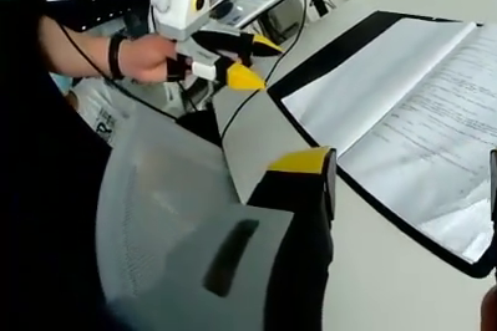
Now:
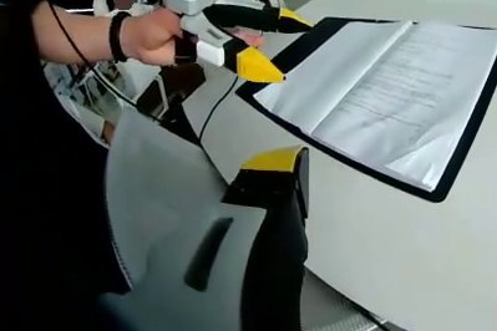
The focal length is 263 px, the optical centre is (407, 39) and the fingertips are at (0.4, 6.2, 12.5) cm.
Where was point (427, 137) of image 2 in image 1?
[480, 192]
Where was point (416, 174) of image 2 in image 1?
[458, 243]
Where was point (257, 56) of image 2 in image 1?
[244, 71]
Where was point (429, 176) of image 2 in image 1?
[473, 246]
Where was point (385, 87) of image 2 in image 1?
[436, 111]
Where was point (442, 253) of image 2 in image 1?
out of view
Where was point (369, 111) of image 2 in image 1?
[412, 142]
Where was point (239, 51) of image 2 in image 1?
[228, 67]
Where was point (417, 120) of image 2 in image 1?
[473, 164]
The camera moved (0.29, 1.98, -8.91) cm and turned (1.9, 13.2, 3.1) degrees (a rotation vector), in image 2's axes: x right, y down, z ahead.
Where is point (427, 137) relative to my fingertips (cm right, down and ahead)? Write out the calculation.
In image 1: (480, 192)
Lens distortion: too large to triangulate
Depth by eye ≈ 28.0 cm
Right of the camera ≈ 2.2 cm
Down from the camera ≈ 11.0 cm
Offset = (right, down, depth) - fingertips = (2.2, 11.0, 28.0) - (0.4, 6.2, 12.5) = (1.8, 4.8, 15.5) cm
Would closing now pinch that exact spot? no
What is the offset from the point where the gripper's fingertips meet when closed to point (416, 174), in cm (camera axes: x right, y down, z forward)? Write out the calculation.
In image 1: (458, 243)
Lens distortion: too large to triangulate
Depth by eye ≈ 24.4 cm
Right of the camera ≈ 0.9 cm
Down from the camera ≈ 13.9 cm
Offset = (right, down, depth) - fingertips = (0.9, 13.9, 24.4) - (0.4, 6.2, 12.5) = (0.5, 7.7, 11.9) cm
Would closing now pinch that exact spot? no
